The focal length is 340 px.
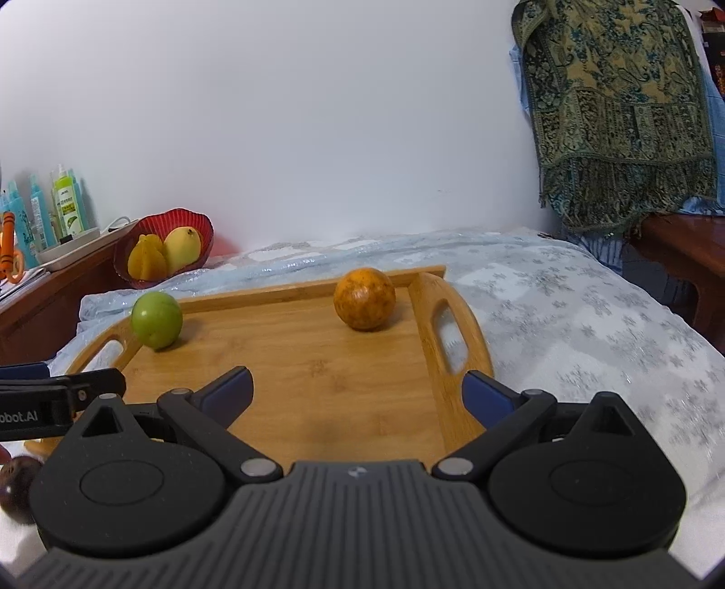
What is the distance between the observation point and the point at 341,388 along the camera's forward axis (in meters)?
0.232

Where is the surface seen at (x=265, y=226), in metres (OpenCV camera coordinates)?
(-0.207, -0.141, 0.720)

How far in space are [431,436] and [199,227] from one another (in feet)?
1.988

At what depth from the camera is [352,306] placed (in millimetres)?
273

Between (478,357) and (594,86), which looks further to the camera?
(594,86)

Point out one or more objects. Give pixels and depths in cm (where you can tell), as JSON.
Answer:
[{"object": "dark purple fruit", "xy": [16, 487]}, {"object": "snowflake-patterned cloth", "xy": [589, 317], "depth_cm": 27.1}]

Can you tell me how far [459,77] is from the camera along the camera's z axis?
574 millimetres

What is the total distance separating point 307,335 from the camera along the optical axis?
301 millimetres

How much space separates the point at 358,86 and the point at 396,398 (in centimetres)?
61.2

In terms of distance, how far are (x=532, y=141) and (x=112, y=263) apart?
3.041 feet

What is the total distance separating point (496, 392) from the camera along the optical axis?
102 mm

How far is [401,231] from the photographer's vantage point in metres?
0.716

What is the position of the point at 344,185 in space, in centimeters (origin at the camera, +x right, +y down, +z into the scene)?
(-3.1, -21.7, 68.1)

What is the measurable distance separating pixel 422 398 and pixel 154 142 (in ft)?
2.614

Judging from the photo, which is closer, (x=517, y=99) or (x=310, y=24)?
(x=310, y=24)

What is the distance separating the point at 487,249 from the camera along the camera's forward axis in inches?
18.81

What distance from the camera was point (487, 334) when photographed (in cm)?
27.7

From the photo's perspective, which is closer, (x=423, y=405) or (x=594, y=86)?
(x=423, y=405)
